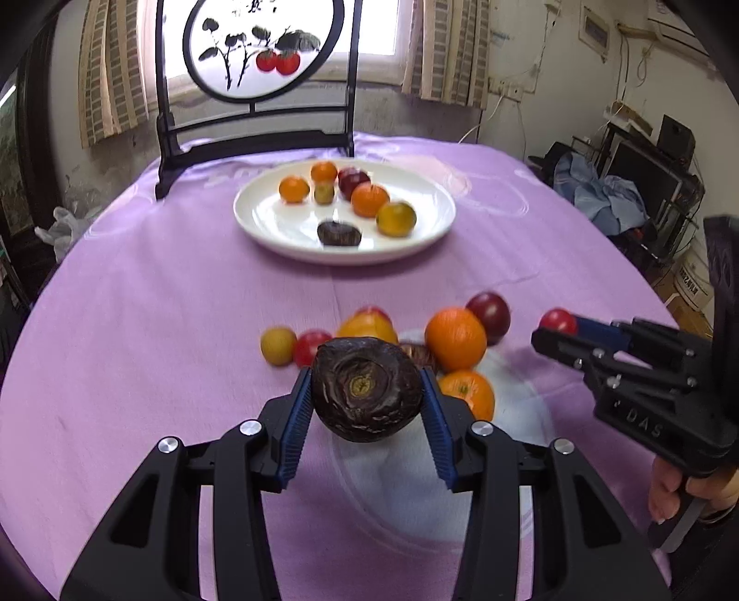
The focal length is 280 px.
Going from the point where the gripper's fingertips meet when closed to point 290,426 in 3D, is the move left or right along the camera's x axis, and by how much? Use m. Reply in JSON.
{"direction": "left", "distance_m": 0.022}

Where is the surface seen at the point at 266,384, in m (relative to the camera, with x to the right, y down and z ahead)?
(-0.067, 0.054, 0.178)

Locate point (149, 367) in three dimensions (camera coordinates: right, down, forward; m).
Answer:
(-0.167, 0.048, 0.170)

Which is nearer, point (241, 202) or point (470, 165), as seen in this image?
point (241, 202)

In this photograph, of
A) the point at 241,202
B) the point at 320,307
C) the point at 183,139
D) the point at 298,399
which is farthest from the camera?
the point at 183,139

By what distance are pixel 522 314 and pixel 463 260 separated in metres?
0.087

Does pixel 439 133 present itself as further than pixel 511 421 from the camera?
Yes

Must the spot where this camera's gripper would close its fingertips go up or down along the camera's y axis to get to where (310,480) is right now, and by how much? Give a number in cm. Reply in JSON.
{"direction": "down", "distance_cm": 6.5}

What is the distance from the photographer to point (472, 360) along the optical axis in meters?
0.171

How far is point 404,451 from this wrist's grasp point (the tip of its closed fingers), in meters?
0.063

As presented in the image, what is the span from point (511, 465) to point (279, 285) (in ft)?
0.737

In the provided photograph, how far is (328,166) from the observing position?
0.359 metres

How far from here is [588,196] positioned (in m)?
0.786

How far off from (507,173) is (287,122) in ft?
2.774

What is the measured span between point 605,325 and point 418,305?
152 millimetres

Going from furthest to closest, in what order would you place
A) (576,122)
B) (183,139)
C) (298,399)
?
1. (576,122)
2. (183,139)
3. (298,399)

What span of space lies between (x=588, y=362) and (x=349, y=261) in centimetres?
19.2

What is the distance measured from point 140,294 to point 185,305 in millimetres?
64

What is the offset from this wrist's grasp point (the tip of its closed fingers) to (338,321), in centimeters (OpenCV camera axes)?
(-2.1, -2.1, 8.9)

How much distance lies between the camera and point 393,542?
0.373 feet

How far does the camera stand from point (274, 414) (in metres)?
0.082

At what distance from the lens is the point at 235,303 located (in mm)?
224

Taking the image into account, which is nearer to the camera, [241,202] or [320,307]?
[320,307]

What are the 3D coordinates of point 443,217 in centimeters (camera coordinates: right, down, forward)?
(8.8, -9.8, 30.2)

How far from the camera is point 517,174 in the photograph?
0.503 meters

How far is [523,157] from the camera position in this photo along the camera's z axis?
111.6 centimetres

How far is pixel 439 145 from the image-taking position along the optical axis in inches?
22.07
